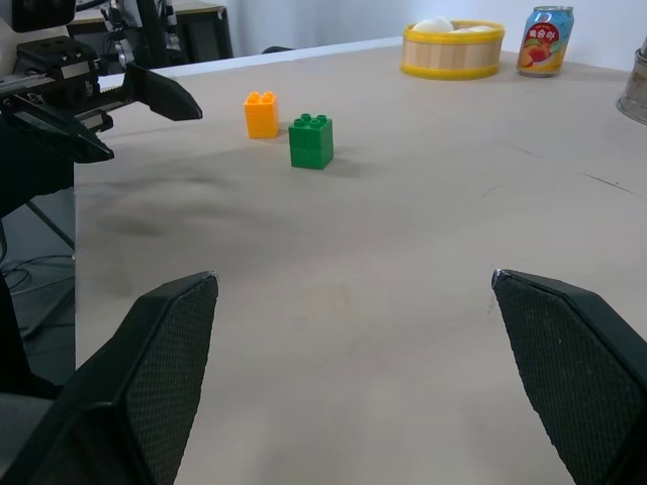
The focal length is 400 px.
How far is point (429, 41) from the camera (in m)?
0.60
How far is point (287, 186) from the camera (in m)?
0.33
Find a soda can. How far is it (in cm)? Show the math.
Pixel: (545, 38)
Edges: (522, 35), (566, 45)
Apparent size = √((566 − 522)² + (45 − 35)²) = 45 px
Actual size ≈ 6.2 cm
Depth = focal length × actual size ÷ apparent size = 400 × 6.2 ÷ 45 = 55.1 cm
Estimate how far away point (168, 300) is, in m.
0.07
